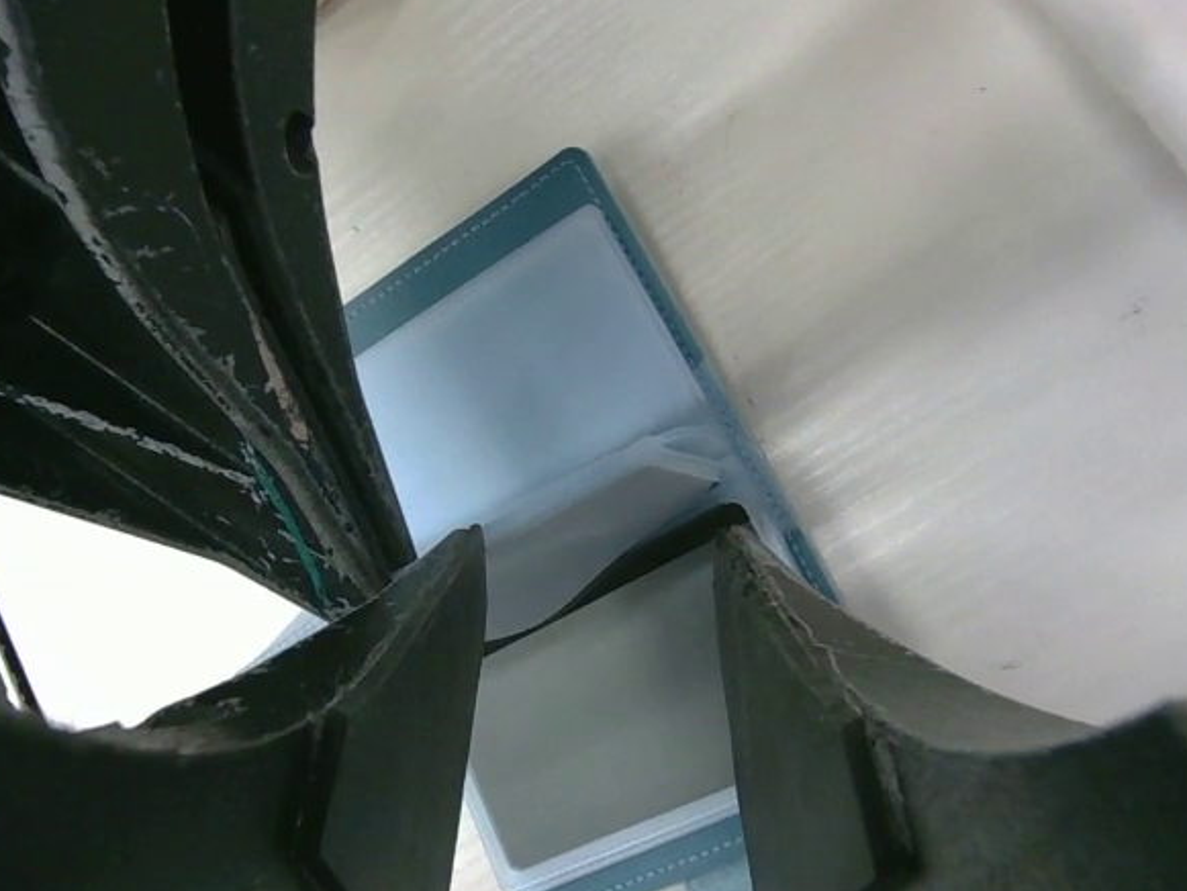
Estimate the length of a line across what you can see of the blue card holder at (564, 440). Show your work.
Physical size ≈ 16.1 cm
Edge pixels: (471, 219), (714, 868)
Size in pixels = √((714 − 471)² + (868 − 219)²) = 693 px
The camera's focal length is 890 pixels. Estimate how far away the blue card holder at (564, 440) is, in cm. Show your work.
Depth = focal length × physical size ÷ size in pixels = 890 × 16.1 ÷ 693 = 20.7 cm
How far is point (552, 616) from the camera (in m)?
0.204
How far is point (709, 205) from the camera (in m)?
0.202
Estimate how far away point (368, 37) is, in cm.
23.4
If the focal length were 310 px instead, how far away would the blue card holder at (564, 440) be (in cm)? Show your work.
Depth = focal length × physical size ÷ size in pixels = 310 × 16.1 ÷ 693 = 7.2 cm
